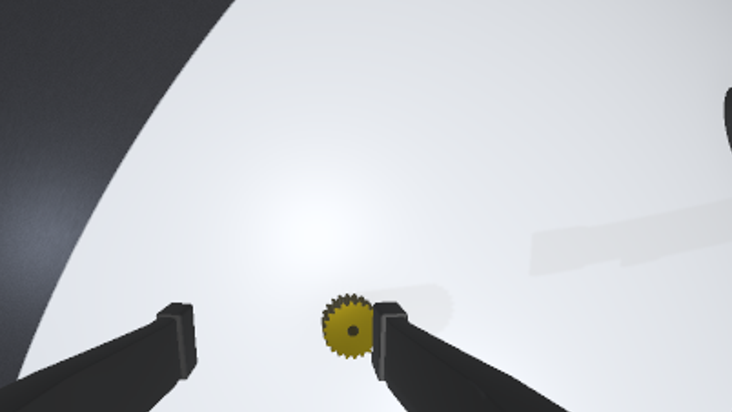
Work out how far the gear at (346, 318) is from the camera's viewpoint.
A) 46 mm
B) 100 mm
C) 216 mm
D) 466 mm
C
Assess if the spot at pixel (152, 223) is at a larger distance from the camera than the spot at pixel (528, 72).
A) Yes
B) No
B
What's farther from the viewpoint: the spot at pixel (516, 360) or the spot at pixel (161, 8)?
A) the spot at pixel (516, 360)
B) the spot at pixel (161, 8)
B
